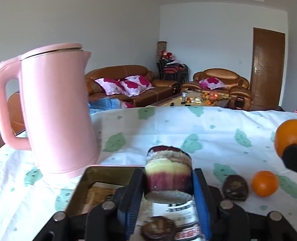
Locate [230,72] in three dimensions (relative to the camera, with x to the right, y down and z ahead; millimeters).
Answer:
(1908, -1173, 3480)

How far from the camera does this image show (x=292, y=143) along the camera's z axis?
0.261 feet

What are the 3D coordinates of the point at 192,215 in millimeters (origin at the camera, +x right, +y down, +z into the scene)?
(54, 122, 184)

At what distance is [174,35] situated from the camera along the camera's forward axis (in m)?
4.224

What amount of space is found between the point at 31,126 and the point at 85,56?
15.8 cm

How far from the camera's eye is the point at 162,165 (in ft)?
0.356

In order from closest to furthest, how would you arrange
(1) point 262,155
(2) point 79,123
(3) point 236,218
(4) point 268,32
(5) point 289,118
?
(3) point 236,218 → (2) point 79,123 → (1) point 262,155 → (5) point 289,118 → (4) point 268,32

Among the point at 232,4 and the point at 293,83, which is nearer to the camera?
the point at 293,83

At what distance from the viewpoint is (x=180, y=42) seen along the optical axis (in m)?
4.202

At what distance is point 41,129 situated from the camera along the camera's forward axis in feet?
0.785

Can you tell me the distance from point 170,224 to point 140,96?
2.553 m

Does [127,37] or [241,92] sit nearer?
[241,92]

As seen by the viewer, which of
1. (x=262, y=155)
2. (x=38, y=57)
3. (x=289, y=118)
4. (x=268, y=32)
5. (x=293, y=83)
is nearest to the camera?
(x=38, y=57)

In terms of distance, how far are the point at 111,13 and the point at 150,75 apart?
170.9 cm

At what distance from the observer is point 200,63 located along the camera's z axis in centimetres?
408.2

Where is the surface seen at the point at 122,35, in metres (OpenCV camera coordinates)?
(-0.603, -1.842, 3.241)

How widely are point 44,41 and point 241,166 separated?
265.7 cm

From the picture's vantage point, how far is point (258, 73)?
342.2 centimetres

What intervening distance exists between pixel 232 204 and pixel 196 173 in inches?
1.51

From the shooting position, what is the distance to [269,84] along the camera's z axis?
10.928 feet

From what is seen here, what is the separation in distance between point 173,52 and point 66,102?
4.618m

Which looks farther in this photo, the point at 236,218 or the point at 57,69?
the point at 57,69

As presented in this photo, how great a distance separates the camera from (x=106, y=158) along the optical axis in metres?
0.328
